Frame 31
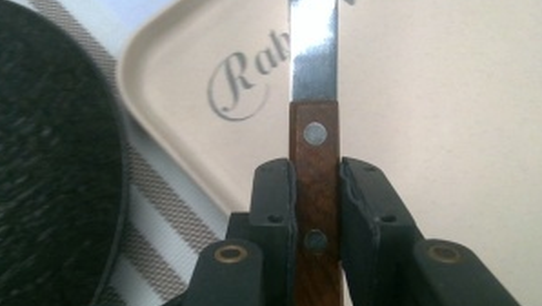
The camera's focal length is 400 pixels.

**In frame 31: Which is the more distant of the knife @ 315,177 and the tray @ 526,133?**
the tray

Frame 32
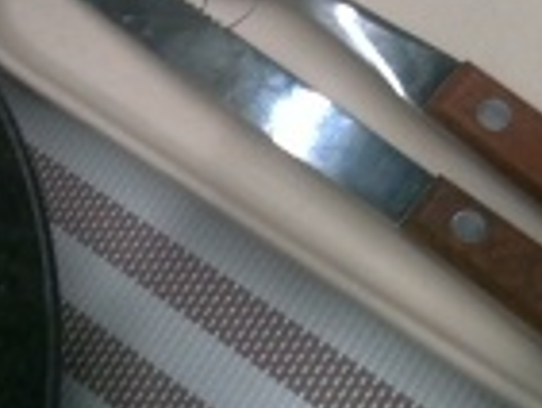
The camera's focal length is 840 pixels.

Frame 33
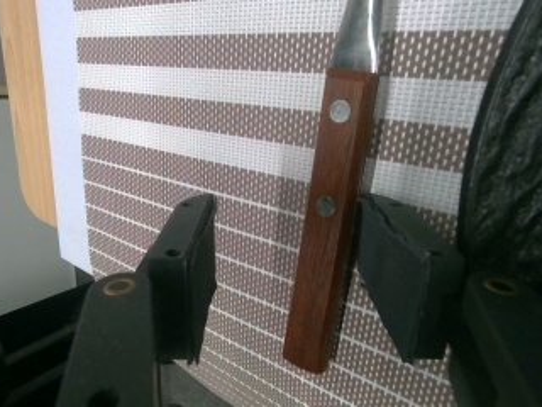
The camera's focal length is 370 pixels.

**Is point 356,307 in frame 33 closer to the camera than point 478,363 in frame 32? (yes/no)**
yes

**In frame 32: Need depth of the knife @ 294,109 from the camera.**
6.9 inches

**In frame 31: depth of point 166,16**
7.8 inches

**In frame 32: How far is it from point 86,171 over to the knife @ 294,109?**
1.8 inches

